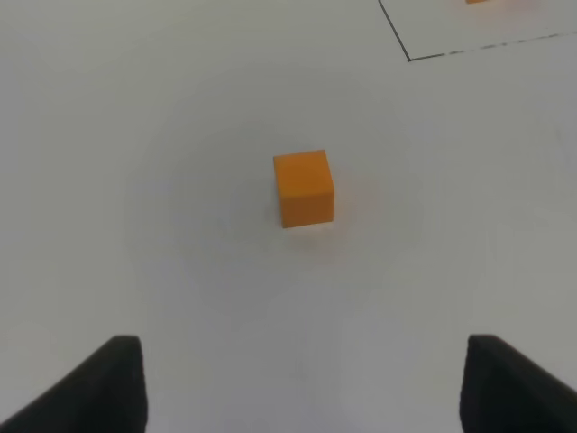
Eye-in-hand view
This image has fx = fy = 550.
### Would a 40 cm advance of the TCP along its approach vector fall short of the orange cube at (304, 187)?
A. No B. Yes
A

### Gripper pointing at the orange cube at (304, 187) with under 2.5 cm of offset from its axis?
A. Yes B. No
B

